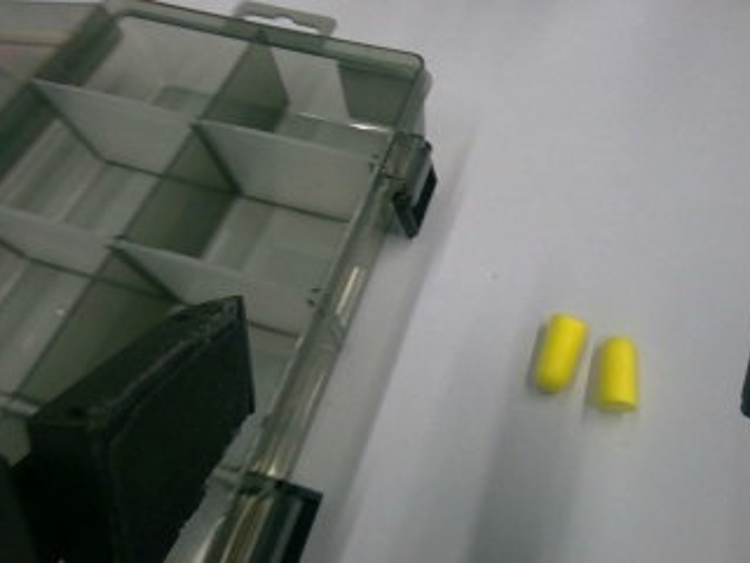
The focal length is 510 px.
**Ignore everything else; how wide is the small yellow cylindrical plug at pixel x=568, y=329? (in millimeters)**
13 millimeters

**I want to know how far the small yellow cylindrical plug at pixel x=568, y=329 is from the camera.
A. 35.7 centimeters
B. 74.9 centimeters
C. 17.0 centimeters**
C

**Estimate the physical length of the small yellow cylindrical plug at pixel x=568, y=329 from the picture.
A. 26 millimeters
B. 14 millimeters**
A

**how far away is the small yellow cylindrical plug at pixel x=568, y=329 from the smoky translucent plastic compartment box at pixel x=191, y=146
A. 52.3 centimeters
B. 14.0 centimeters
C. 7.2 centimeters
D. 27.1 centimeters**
B

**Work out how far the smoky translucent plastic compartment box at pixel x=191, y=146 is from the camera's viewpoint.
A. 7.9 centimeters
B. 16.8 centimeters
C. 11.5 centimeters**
B

